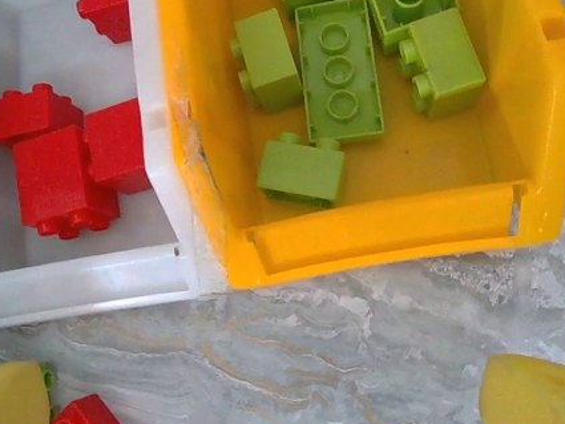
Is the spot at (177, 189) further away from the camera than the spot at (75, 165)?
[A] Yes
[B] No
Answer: B
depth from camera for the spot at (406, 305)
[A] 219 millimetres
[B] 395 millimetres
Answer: A
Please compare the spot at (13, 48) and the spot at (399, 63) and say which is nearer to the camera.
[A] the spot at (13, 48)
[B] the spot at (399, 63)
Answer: B
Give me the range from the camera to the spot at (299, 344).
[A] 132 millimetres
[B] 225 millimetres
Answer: B
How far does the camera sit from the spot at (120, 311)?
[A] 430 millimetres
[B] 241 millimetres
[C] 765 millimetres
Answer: B
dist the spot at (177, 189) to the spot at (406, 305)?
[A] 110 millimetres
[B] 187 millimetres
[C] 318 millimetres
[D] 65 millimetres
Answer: A
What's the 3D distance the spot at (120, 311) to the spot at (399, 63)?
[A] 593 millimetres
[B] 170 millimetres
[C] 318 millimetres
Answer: B
